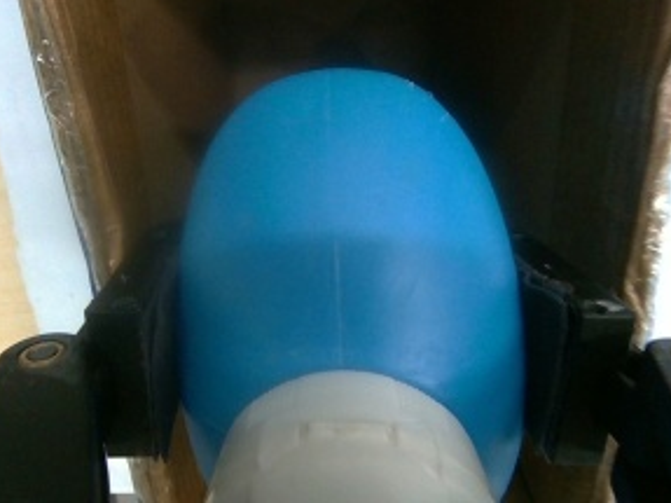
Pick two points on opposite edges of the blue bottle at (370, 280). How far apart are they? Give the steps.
Real span ≈ 5.2 cm
Edge pixels: (180, 273), (515, 286)
Span in the image = √((515 − 180)² + (286 − 273)²) = 335 px
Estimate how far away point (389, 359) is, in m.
0.067
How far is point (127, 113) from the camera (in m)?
0.103
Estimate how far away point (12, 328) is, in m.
0.305
